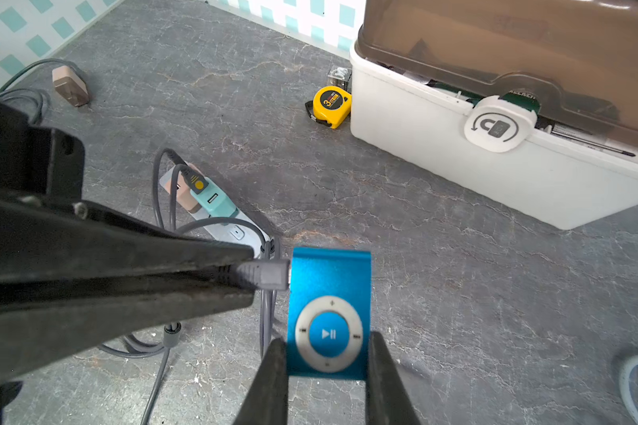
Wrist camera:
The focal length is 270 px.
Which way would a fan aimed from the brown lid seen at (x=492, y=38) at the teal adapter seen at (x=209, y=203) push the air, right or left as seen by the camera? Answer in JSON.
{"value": "left"}
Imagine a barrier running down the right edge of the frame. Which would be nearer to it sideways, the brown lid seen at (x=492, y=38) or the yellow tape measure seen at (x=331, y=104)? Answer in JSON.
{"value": "the brown lid"}
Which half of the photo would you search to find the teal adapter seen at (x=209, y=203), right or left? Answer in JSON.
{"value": "left"}
